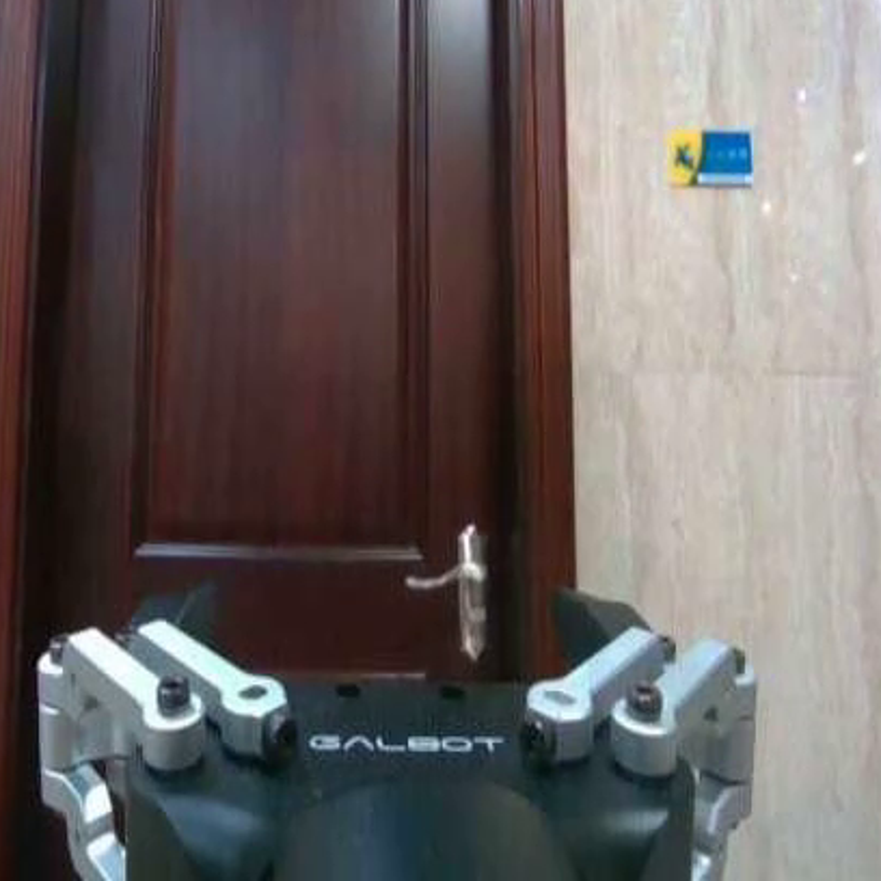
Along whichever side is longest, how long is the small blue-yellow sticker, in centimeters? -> Estimated 11.9 cm.
